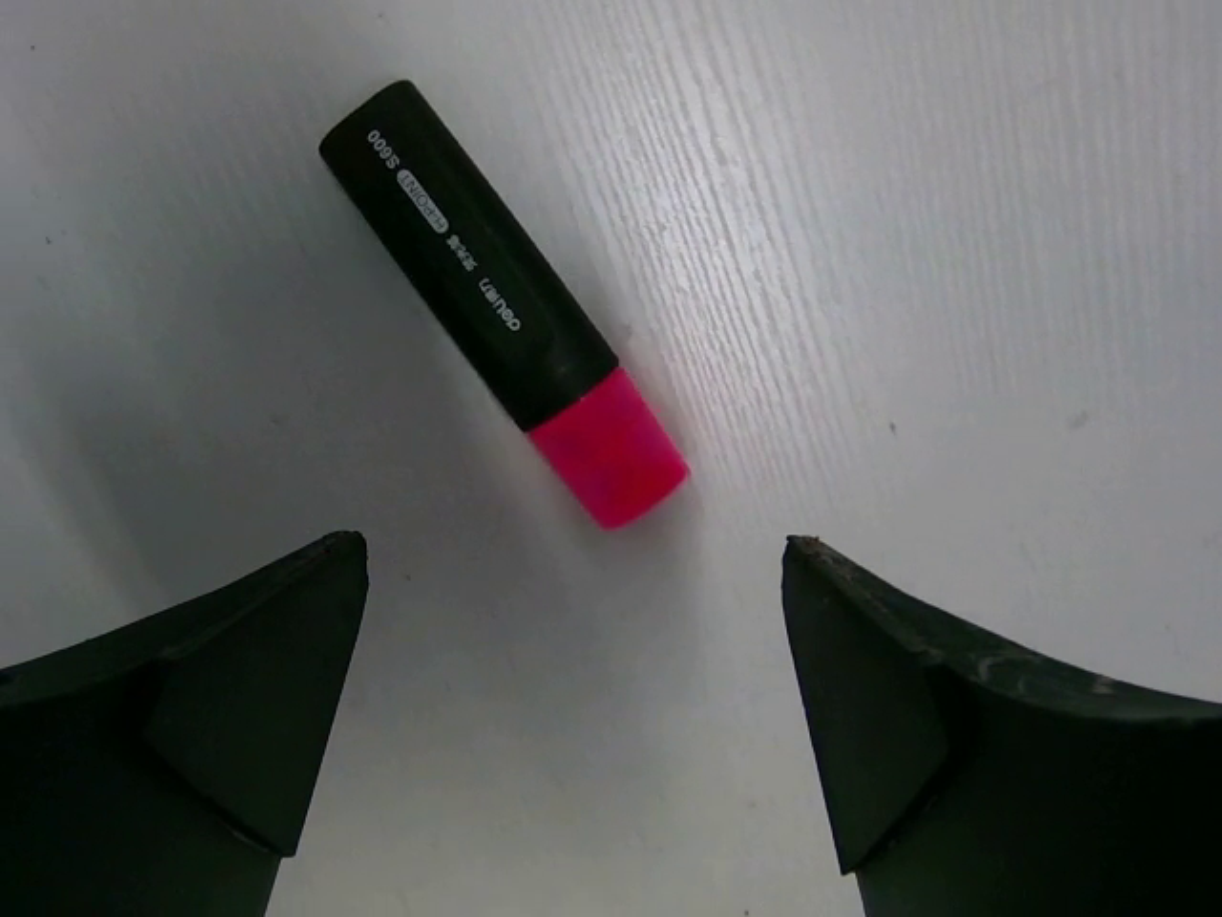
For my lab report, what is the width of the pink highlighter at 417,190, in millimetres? 26 mm
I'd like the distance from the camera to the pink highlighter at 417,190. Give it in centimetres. 15.1 cm
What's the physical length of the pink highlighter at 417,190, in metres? 0.104 m
